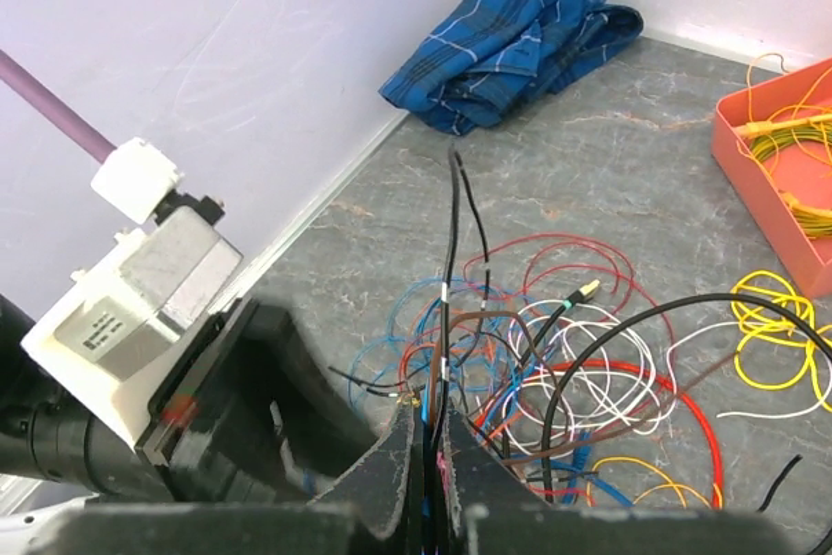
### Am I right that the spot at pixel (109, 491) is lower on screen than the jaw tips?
Yes.

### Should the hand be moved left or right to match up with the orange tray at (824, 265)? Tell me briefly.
Right, judging by the image.

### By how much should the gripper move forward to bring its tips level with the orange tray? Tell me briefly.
Close to 22.1 cm.

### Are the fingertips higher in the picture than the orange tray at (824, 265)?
No.

